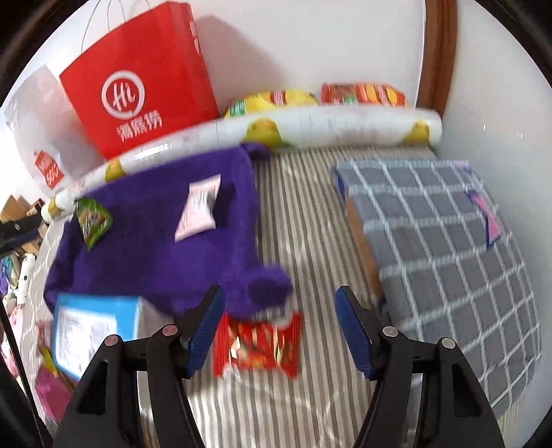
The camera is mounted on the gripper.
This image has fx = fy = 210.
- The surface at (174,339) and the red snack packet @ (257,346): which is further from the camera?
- The red snack packet @ (257,346), by depth.
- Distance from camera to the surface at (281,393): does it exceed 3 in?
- yes
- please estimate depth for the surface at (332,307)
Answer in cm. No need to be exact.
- Roughly 17 cm from the viewpoint.
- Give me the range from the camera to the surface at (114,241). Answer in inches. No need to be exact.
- Approximately 9 in.
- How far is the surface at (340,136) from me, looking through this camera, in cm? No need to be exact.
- Approximately 27 cm.
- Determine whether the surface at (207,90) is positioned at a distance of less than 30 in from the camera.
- yes
